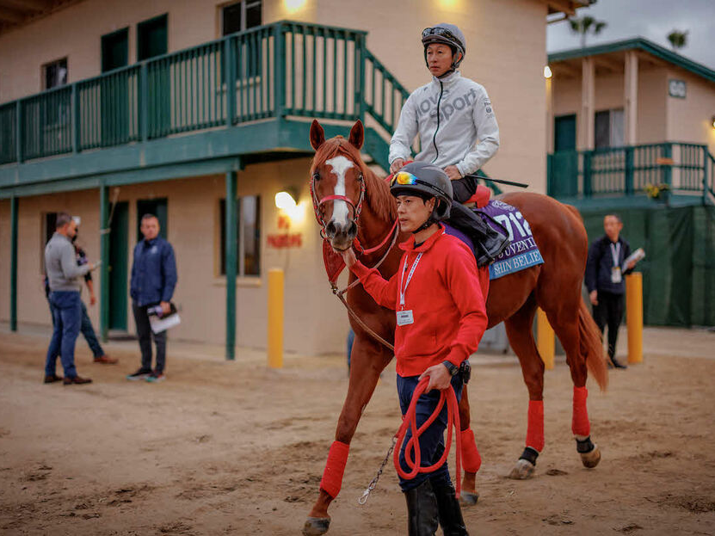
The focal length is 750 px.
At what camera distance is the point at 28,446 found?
609cm

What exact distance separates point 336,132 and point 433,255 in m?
7.60

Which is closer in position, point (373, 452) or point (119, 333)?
point (373, 452)

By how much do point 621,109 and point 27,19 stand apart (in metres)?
16.0

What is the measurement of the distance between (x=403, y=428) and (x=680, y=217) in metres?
14.8

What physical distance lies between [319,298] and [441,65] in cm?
749

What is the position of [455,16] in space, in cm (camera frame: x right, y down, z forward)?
(178, -456, 1360)

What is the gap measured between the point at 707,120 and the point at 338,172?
20.5m

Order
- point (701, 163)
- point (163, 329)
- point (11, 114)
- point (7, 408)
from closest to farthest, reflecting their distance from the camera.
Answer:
point (7, 408) < point (163, 329) < point (11, 114) < point (701, 163)

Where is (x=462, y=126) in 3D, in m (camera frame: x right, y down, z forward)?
(0.67, -0.90, 4.77)

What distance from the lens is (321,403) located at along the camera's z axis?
8.05m

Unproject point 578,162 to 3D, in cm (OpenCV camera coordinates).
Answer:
(592, -283, 2005)

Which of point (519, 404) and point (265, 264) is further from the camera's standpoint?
point (265, 264)

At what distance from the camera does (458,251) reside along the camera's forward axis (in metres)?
3.30

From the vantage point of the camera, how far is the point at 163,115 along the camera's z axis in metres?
12.6

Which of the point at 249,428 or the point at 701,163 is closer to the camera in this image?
the point at 249,428

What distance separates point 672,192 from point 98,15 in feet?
46.9

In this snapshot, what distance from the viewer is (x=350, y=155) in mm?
4008

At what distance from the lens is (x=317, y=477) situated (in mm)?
5109

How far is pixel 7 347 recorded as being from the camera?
1346cm

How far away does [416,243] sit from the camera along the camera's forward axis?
11.2ft

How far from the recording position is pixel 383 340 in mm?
4066

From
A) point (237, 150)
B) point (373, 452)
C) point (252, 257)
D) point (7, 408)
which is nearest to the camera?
point (373, 452)
